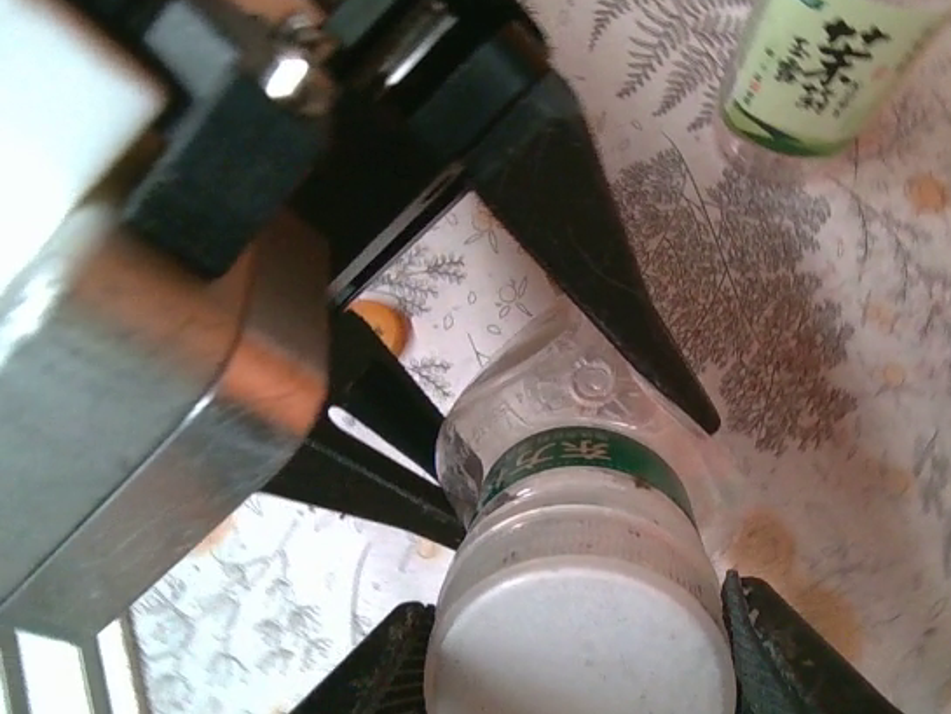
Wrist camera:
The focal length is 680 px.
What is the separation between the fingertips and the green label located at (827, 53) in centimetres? Roughly 21.8cm.
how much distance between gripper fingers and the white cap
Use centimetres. Roughly 1.3cm.
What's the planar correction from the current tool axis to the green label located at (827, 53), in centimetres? Right: 8.8cm, up: 7.2cm.
